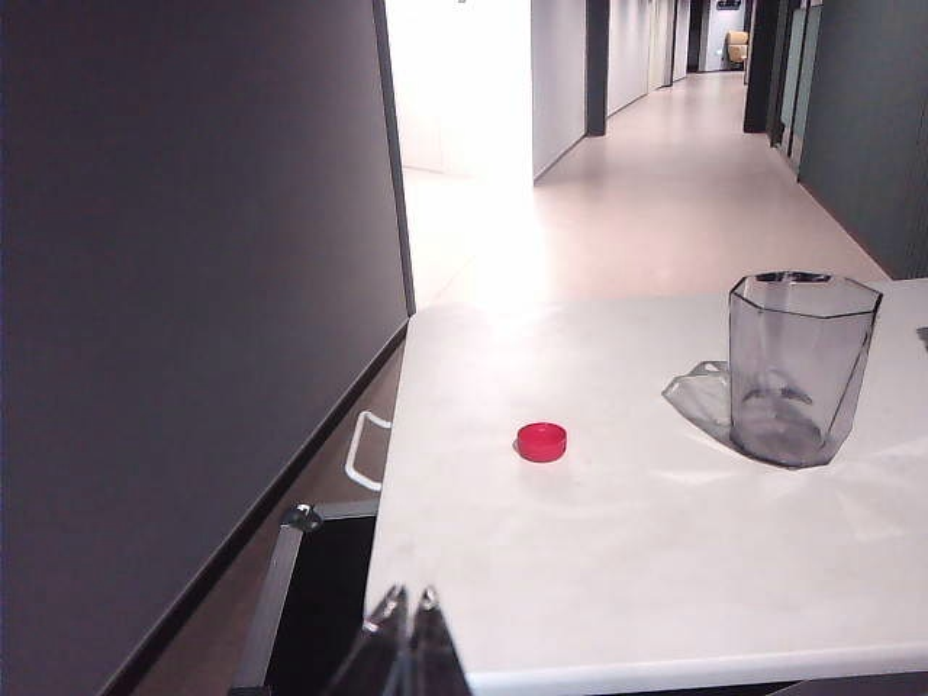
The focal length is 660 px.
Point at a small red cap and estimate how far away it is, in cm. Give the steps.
Pixel: (543, 441)
Endpoints: (516, 442), (566, 442)
Size in the image = 566 - 516 = 50 px
Real size ≈ 3.2 cm
Depth = focal length × real size / size in the image = 660 × 3.2 / 50 = 42.2 cm
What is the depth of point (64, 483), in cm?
106.1
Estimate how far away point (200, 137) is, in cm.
140.0
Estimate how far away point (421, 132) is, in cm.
541.0
